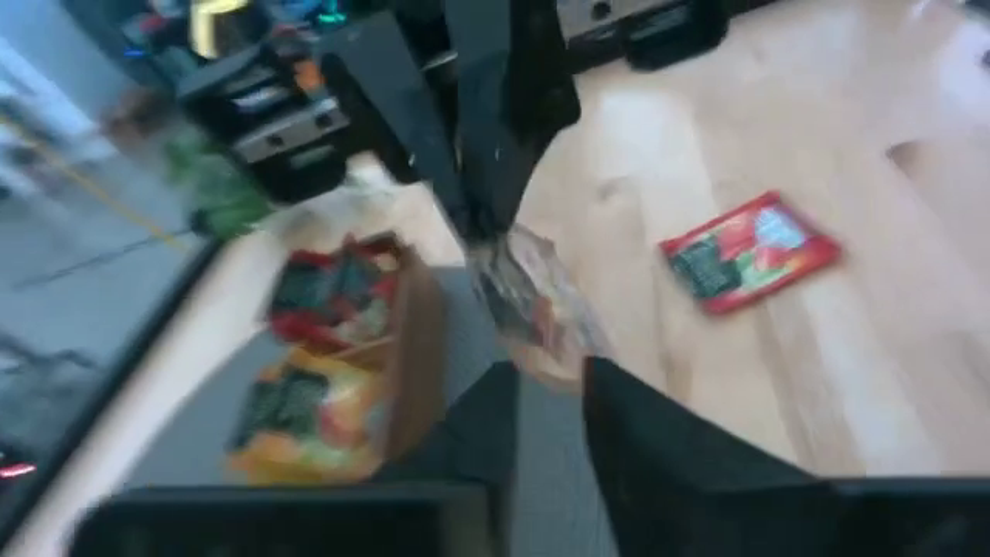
The red sachet at pixel (x=758, y=248) is positioned to the gripper's right.
